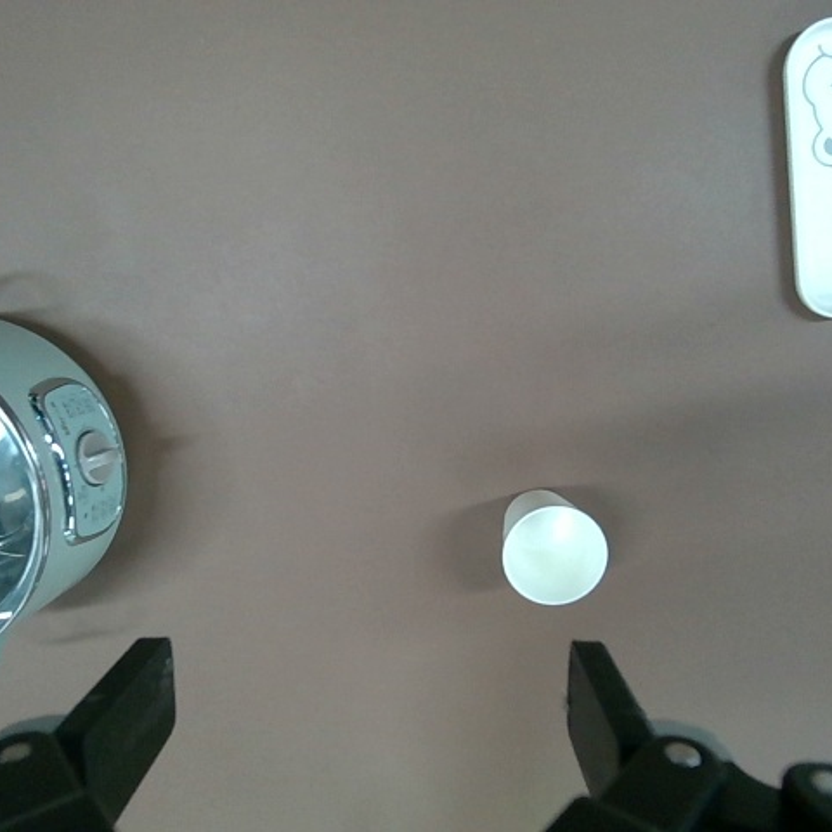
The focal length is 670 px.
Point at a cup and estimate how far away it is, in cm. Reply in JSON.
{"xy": [555, 546], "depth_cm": 49.0}
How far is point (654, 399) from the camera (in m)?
0.554
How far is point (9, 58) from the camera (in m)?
0.523
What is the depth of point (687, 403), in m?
0.554
